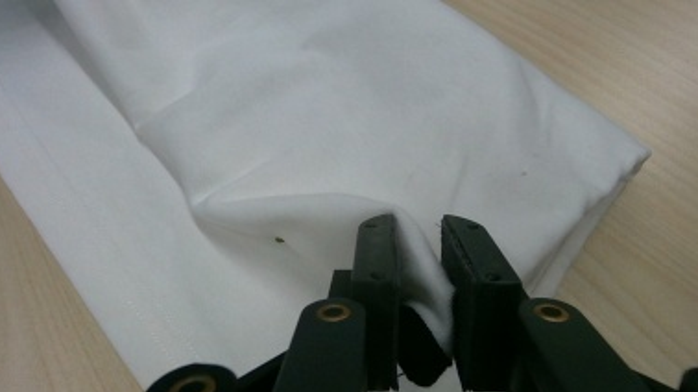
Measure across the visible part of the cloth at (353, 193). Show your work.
Actual size ≈ 25.2 cm
Edges: (15, 193), (617, 193)
Apparent size = 617 - 15 = 602 px
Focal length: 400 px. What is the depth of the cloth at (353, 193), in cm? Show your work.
Depth = focal length * actual size / apparent size = 400 * 25.2 / 602 = 16.7 cm
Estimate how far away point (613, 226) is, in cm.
16.2
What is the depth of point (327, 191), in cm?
16.8
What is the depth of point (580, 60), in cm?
21.1
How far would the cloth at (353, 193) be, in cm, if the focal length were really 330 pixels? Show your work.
Depth = focal length * actual size / apparent size = 330 * 25.2 / 602 = 13.8 cm
